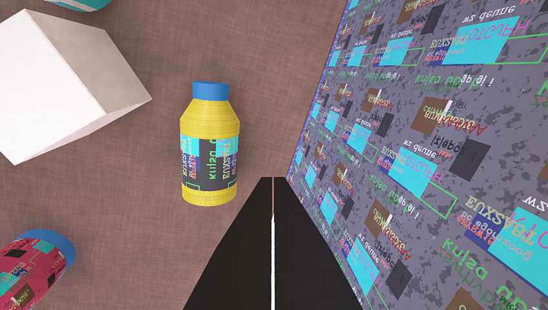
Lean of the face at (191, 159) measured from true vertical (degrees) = 61
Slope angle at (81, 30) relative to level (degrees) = 90
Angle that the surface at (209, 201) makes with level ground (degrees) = 7
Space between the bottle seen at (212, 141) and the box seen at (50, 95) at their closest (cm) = 3.3
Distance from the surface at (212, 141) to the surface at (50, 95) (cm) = 10.3
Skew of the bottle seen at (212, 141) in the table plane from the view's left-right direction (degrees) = 84
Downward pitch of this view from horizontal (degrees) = 70
